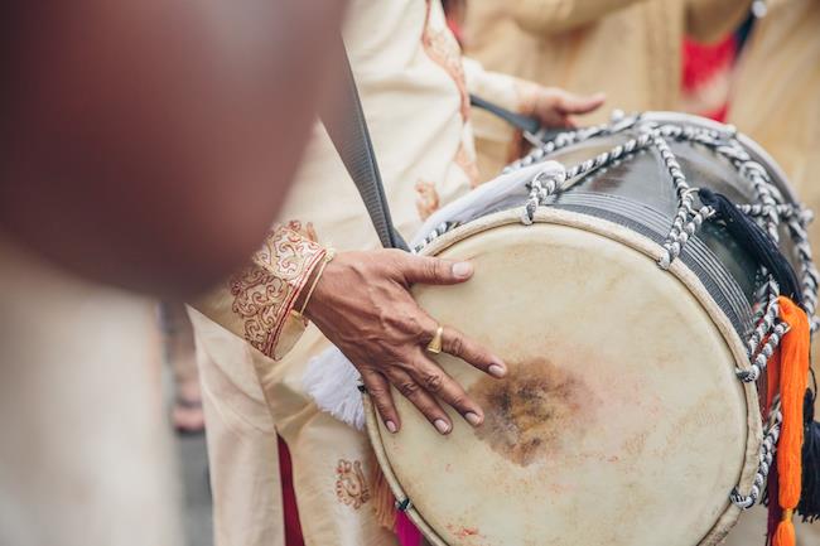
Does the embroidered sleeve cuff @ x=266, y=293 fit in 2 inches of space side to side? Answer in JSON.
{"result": false}
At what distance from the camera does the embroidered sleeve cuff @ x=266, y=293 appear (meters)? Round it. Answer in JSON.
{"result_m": 1.27}
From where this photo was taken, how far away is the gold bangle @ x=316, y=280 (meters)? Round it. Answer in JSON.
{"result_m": 1.26}
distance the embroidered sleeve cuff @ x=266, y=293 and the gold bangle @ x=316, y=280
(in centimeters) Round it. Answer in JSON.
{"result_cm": 4}
